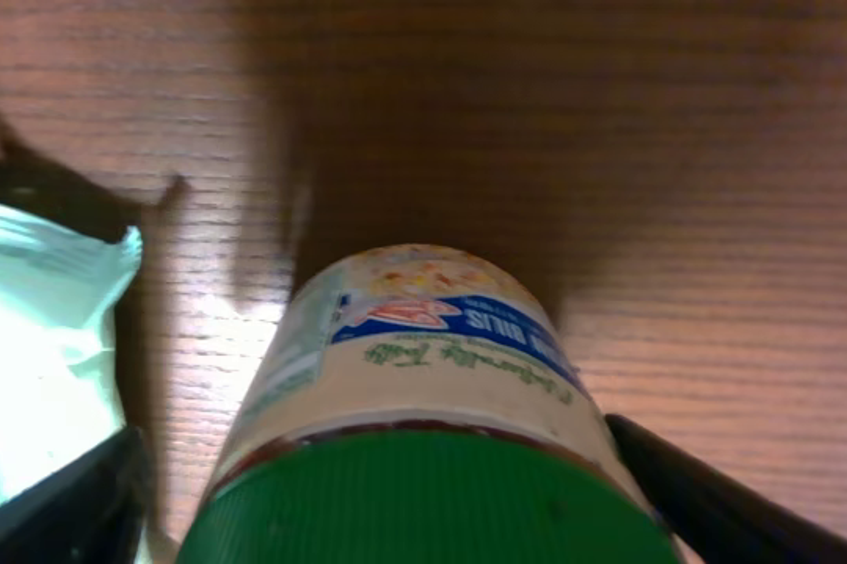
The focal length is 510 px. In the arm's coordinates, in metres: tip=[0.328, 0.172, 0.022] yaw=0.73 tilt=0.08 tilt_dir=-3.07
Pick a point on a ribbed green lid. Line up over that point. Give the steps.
Ribbed green lid: pixel (392, 495)
Where the gripper would land: (371, 372)
Error right in the picture ≈ 0.005 m
Error up in the picture ≈ 0.028 m, after correcting for the viewing angle (in raw pixels, the point is below the landing spot)
Picture right, in the arm's axes = (cos(yaw), sin(yaw)) = (cos(0.73), sin(0.73)) = (0.745, 0.667)
Picture up, in the arm's axes = (-sin(yaw), cos(yaw)) = (-0.667, 0.745)
Move = error right × picture right + error up × picture up = 0.005 × (0.745, 0.667) + 0.028 × (-0.667, 0.745) = (-0.015, 0.024) m
Goal = tip + move = (0.328, 0.172) + (-0.015, 0.024) = (0.313, 0.196) m
Length of the move = √((-0.015)² + 0.024²) = 0.028 m
Lined up to begin with (within 0.02 m)? 0.028 ≥ 0.02, so no
